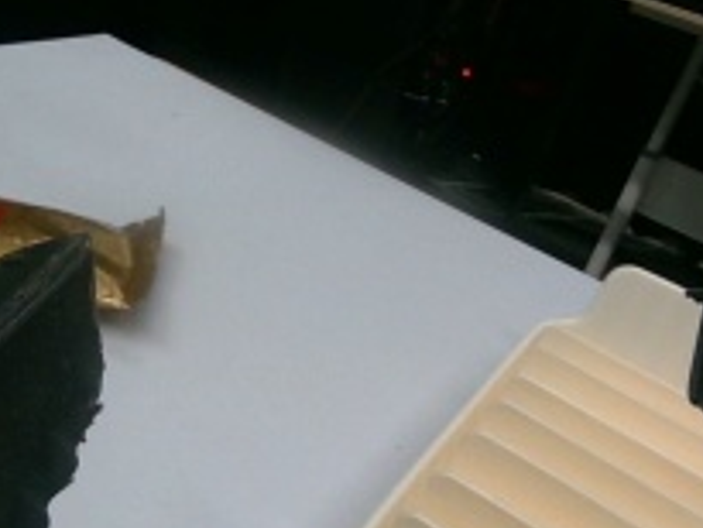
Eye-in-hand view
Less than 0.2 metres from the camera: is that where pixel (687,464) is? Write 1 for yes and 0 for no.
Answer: 0
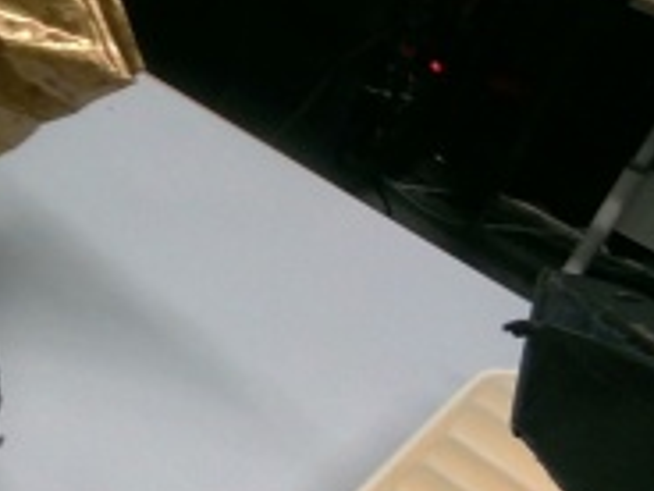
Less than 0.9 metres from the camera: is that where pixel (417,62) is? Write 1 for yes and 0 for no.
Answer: 0
